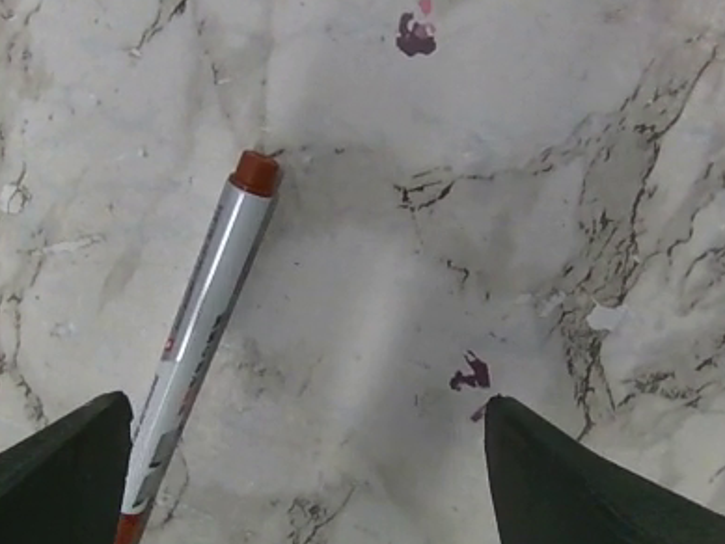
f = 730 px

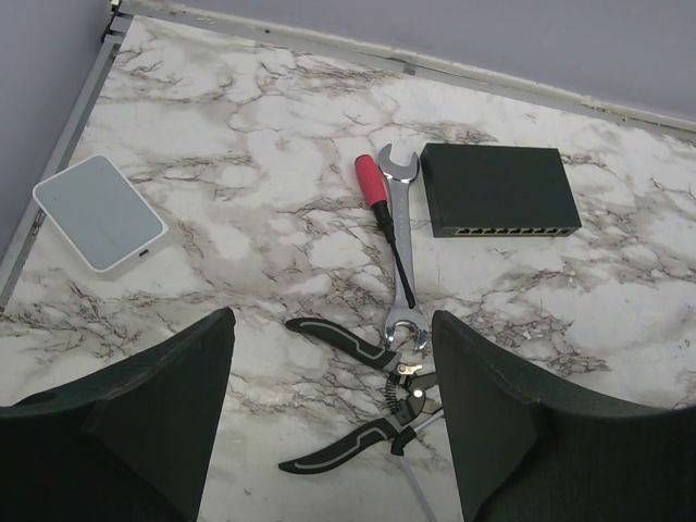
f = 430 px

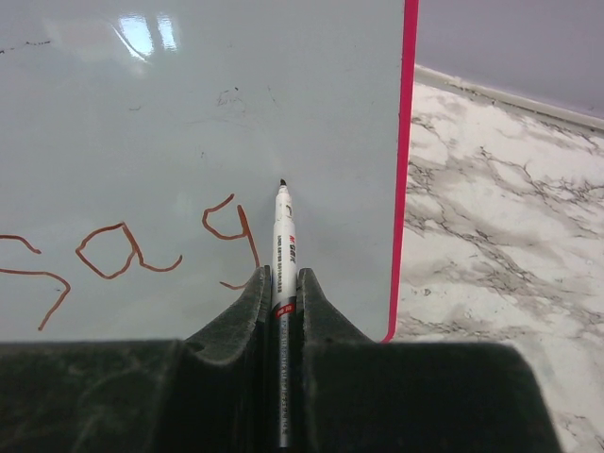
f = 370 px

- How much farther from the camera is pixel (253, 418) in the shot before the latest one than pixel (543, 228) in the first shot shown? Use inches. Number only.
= 7
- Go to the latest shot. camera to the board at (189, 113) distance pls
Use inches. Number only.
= 6
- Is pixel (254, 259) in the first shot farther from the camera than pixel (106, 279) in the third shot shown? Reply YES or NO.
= NO
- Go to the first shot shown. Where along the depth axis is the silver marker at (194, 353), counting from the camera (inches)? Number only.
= 7
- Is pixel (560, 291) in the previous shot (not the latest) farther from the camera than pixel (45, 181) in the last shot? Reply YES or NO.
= YES
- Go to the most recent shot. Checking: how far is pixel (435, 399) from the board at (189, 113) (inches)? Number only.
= 6
